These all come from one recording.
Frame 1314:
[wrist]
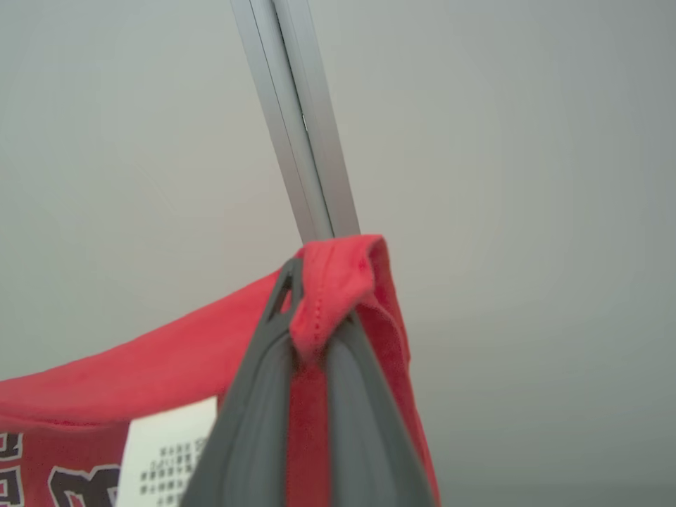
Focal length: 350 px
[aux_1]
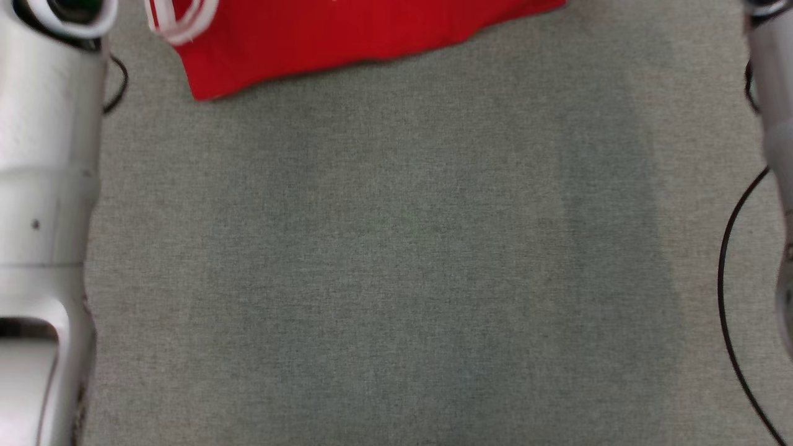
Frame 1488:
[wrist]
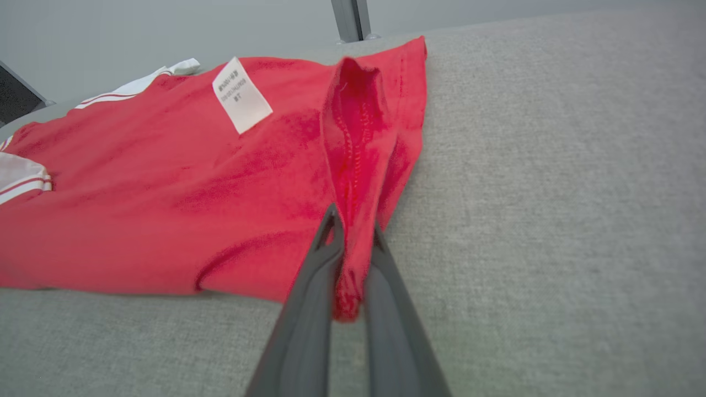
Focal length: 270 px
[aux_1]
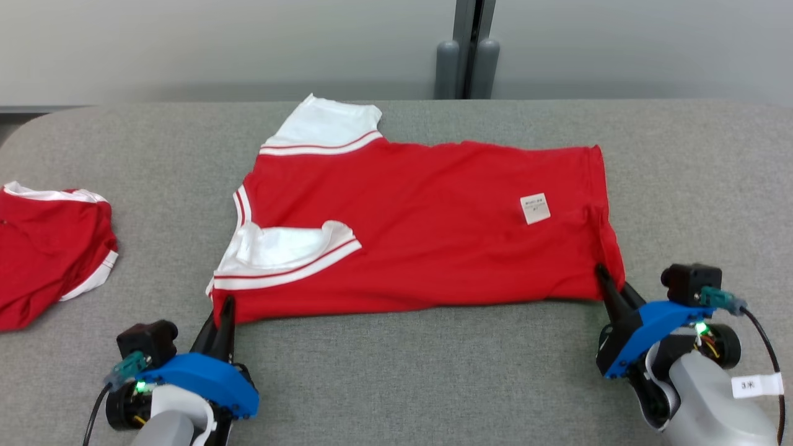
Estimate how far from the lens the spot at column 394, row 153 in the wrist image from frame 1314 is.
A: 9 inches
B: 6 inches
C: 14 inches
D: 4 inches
C: 14 inches
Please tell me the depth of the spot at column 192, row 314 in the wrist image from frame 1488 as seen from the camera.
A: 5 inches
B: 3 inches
A: 5 inches
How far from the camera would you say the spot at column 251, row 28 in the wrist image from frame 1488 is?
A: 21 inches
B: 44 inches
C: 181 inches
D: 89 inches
A: 21 inches
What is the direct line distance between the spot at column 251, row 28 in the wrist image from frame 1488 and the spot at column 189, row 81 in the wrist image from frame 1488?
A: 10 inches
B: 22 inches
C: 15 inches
C: 15 inches
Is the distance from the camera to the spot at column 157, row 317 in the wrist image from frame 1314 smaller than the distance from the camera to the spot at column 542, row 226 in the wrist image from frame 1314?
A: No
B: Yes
A: No
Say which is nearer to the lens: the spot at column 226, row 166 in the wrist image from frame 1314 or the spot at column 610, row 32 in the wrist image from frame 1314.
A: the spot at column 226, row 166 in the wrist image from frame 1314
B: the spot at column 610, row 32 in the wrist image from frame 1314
B: the spot at column 610, row 32 in the wrist image from frame 1314
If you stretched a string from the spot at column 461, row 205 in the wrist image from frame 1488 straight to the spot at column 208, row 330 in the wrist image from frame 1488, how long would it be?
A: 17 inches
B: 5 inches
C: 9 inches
B: 5 inches
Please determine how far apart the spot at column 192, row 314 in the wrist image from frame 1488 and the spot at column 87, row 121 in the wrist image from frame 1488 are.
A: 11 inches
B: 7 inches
A: 11 inches
